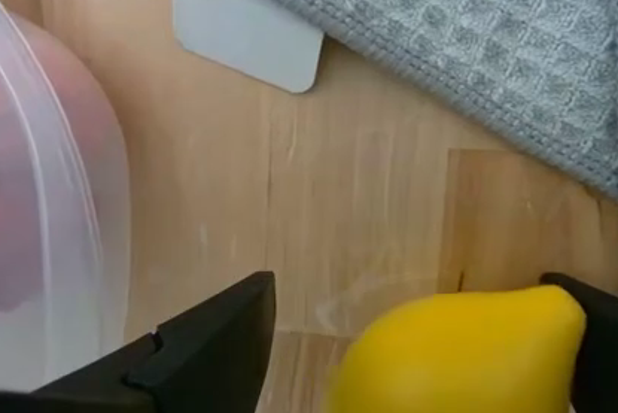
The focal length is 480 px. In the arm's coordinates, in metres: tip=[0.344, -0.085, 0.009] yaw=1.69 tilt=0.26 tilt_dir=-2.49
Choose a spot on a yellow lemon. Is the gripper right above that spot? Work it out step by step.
Yellow lemon: pixel (459, 374)
Going straight down, the gripper lands at: (410, 290)
Offset right in the picture ≈ 0.010 m
Offset up in the picture ≈ -0.006 m
Picture right, in the arm's axes = (cos(yaw), sin(yaw)) = (cos(1.69), sin(1.69)) = (-0.119, 0.993)
Picture up, in the arm's axes = (-sin(yaw), cos(yaw)) = (-0.993, -0.119)
Move = offset right · picture right + offset up · picture up = 0.010 · (-0.119, 0.993) + (-0.006) · (-0.993, -0.119) = (0.005, 0.011) m
New position = tip + move = (0.344, -0.085) + (0.005, 0.011) = (0.349, -0.074) m
Length of the move = √(0.005² + 0.011²) = 0.012 m
Lined up (within 0.02 m)? 0.012 < 0.02, so yes
